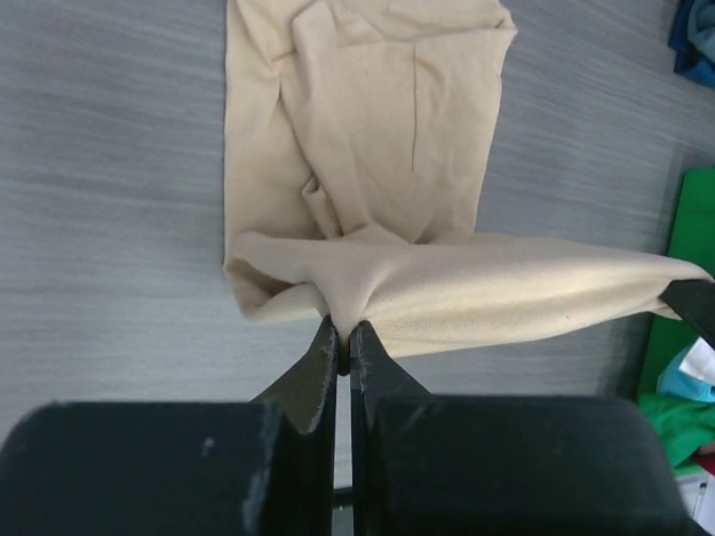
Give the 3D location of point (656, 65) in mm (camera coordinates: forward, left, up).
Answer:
(478, -320, 217)

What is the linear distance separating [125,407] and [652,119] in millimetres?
597

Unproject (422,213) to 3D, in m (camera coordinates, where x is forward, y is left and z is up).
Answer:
(0.374, -0.054, 0.046)

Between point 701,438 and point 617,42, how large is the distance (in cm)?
42.5

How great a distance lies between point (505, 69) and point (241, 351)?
324 mm

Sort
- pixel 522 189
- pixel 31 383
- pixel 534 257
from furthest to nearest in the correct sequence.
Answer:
pixel 522 189, pixel 31 383, pixel 534 257

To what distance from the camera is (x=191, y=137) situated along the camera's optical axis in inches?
11.46

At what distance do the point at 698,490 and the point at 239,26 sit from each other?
85.5 centimetres

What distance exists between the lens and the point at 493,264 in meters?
0.174

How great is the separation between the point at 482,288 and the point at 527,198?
292 millimetres

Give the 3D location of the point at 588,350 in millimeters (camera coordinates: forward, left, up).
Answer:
(504, -262, -93)

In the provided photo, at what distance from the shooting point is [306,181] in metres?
0.327

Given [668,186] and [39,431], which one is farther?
[668,186]

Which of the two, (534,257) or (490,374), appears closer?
(534,257)

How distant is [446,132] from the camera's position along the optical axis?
0.372 m

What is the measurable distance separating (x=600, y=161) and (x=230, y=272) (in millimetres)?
390

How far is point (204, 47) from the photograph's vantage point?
28.6 centimetres

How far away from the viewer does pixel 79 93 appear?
0.261m

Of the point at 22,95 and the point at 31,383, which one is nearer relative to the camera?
the point at 22,95

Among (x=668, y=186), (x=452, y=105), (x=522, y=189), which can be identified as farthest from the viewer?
(x=668, y=186)

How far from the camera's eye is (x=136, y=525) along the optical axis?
0.028 metres

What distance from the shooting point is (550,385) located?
486 mm

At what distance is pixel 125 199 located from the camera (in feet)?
0.919
